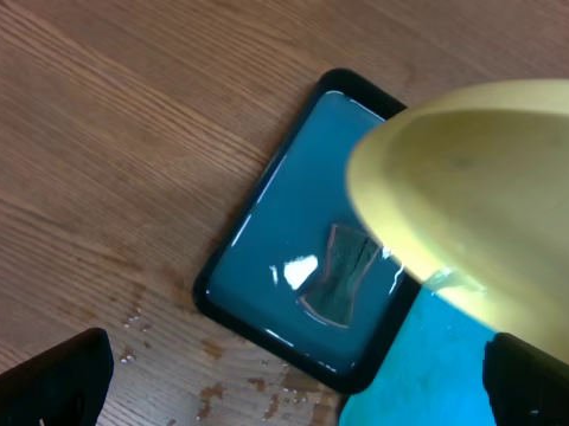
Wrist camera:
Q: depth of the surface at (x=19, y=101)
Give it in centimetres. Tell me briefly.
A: 38.5 cm, roughly.
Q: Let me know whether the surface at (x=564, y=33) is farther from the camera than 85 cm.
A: Nope
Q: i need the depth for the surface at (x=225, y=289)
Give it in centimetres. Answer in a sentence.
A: I'd estimate 37.9 cm.
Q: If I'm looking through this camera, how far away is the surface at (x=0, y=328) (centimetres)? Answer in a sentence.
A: It's 36.3 cm away.
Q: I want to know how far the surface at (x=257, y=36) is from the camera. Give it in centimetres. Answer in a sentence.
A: It's 41.2 cm away.
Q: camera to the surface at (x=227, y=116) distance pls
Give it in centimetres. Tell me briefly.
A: Somewhere near 40.0 cm.
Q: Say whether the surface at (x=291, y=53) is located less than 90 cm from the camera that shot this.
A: Yep
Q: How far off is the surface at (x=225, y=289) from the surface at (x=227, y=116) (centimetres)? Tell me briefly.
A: 17.6 cm
